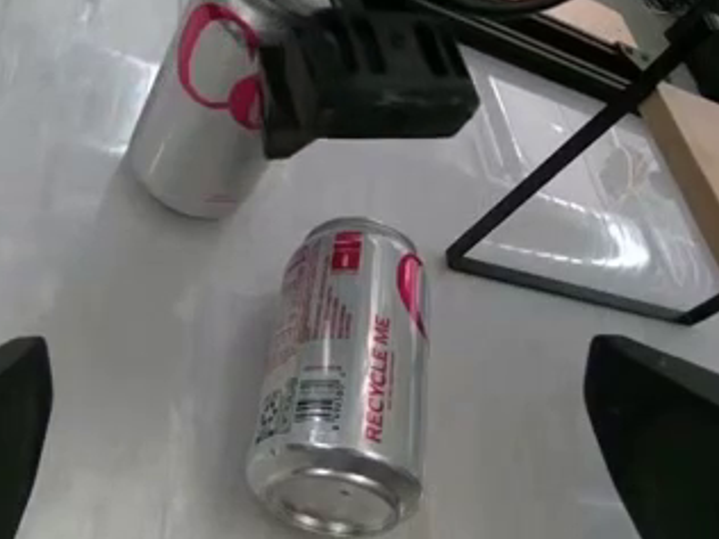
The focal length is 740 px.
> Which has the lower depth value, point (153, 142) or point (262, 87)?
point (262, 87)
> From this vantage point, how far off is point (451, 446), in m?
approximately 0.36 meters
> I'm checking: point (89, 10) further than 0.8 meters from the camera?
no
> When you look at this photo, can you tell me which of the two, point (567, 392) or point (121, 142), is positioned farther away from the camera that took it?
point (567, 392)
> Can you tell how far point (130, 39) is from the camera, in m?
approximately 0.40 meters
> Point (153, 142) is how far from point (89, 10), in m?
approximately 0.14 meters
